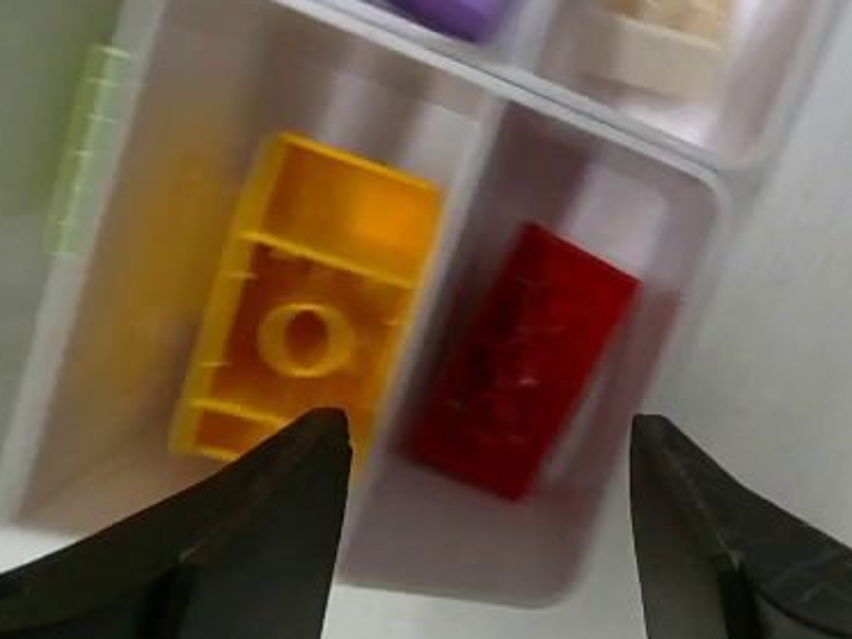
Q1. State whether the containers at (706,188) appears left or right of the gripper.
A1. right

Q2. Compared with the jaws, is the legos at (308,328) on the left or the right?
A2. left

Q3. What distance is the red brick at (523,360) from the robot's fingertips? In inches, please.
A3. 2.7 inches

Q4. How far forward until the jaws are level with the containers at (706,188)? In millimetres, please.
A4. 46 millimetres

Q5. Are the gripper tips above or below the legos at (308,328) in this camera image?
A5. below

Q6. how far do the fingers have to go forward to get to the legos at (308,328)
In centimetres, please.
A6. 1.8 centimetres

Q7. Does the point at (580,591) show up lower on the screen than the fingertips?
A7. yes

